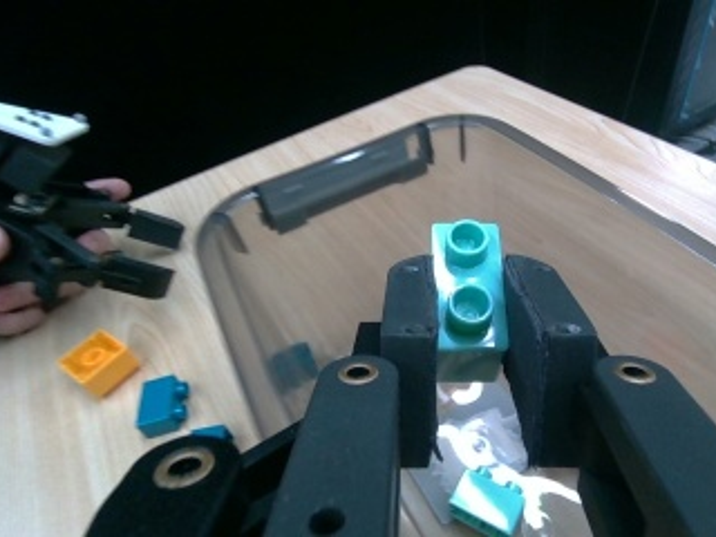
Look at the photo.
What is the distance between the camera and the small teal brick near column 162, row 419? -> about 27.8 centimeters
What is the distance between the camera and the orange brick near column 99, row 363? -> about 30.6 centimeters
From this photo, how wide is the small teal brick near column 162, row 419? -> about 2.9 centimeters
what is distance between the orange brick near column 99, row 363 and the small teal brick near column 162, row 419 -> about 6.8 centimeters
